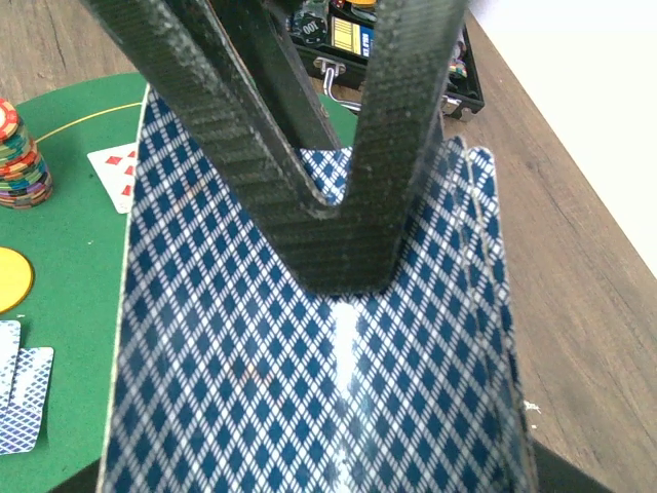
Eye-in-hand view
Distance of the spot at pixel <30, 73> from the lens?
Depth: 33.9 centimeters.

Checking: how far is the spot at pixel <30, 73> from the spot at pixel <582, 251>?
Estimated: 59.5 centimeters.

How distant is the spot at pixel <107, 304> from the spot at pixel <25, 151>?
Somewhere around 11.3 centimeters.

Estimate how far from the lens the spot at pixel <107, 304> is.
The spot at pixel <107, 304> sits about 27.8 centimeters away.

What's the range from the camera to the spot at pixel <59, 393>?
Depth: 24.6 centimeters.

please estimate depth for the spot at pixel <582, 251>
Looks like 47.4 centimeters.

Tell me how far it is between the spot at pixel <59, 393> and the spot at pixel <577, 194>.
About 58.8 centimeters apart.

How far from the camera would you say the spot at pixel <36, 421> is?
23.3 centimeters from the camera.

